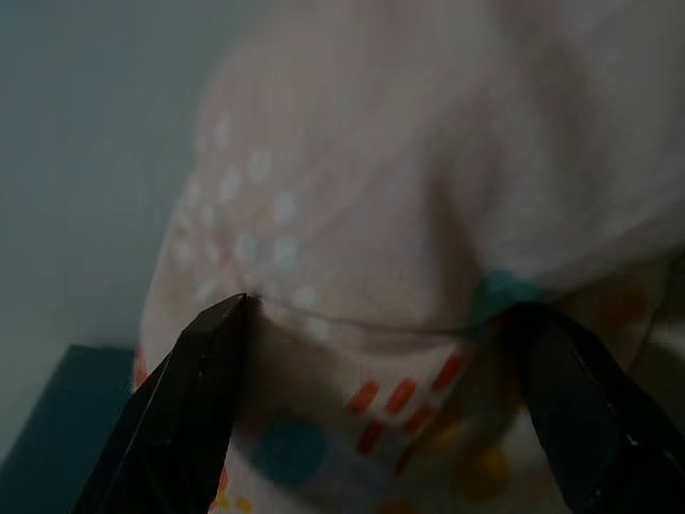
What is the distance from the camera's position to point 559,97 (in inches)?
2.55

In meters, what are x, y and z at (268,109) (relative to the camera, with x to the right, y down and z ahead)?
(-0.015, -0.029, 0.089)

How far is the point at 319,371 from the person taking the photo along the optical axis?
0.306ft

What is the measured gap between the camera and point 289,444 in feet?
0.31

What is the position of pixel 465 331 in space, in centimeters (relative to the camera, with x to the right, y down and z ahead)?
(2.4, 1.6, 8.6)

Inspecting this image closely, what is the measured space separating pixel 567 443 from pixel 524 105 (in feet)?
0.21

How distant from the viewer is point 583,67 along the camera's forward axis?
0.209ft

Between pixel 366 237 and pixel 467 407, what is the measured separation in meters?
0.05

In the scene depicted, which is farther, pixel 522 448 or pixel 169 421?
pixel 522 448

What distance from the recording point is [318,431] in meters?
0.09

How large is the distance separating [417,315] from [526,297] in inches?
0.87

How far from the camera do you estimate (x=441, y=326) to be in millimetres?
83

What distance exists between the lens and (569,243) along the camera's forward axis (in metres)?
0.07

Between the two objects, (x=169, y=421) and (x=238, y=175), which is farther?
(x=238, y=175)

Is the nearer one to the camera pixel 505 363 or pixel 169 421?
pixel 169 421

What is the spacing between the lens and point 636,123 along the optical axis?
63mm

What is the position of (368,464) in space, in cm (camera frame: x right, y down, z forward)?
(0.6, 4.6, 9.4)

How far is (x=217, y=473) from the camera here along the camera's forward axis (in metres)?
0.09

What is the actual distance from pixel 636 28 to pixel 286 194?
0.206ft

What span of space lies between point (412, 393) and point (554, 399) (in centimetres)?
2.8
